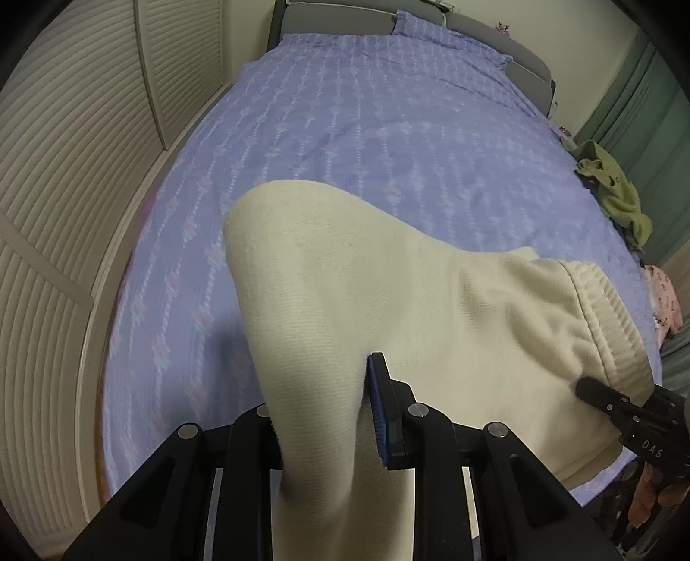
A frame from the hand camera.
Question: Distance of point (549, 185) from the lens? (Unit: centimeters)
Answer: 53.9 centimeters

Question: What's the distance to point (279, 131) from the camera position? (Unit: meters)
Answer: 0.427 meters

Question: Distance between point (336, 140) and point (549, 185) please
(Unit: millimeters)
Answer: 615 millimeters

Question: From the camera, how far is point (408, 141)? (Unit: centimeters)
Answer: 46.7 centimeters

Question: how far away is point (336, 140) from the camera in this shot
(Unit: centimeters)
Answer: 43.1 centimeters

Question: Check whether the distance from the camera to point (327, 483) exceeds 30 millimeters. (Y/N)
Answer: Y

